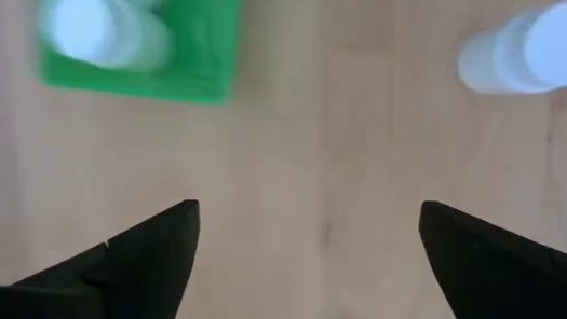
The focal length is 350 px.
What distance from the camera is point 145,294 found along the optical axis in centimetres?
7.3

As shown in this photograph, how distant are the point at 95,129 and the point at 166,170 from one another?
64 mm

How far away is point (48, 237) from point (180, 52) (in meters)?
0.188

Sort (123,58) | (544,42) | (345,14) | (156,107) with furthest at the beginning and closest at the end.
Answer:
(156,107) → (345,14) → (123,58) → (544,42)

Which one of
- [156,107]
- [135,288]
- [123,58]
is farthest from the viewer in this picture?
[156,107]

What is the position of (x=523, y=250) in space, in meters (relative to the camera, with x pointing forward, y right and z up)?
(0.073, 0.049, -0.018)

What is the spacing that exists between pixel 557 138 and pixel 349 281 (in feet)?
0.540

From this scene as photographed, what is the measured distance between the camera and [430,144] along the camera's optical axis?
9.26 inches

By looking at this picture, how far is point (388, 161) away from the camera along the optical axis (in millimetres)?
239

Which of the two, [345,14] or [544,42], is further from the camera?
[345,14]

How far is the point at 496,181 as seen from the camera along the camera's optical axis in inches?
9.27

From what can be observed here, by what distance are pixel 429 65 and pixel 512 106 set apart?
0.191 ft

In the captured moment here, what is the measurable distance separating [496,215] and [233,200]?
0.179 m

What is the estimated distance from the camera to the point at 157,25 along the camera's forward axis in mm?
216

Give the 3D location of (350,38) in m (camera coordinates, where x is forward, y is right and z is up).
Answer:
(0.229, 0.043, 0.079)

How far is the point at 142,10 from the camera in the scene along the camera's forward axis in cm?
21.0

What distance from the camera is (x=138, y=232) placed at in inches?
3.14

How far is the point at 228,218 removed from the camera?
257mm

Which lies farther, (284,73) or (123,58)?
(284,73)

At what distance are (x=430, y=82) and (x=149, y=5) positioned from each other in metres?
0.192

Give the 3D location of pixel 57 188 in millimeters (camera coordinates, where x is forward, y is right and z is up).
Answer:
(267, -179, -23)

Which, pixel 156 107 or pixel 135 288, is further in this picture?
pixel 156 107

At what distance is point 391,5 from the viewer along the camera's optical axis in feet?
0.733
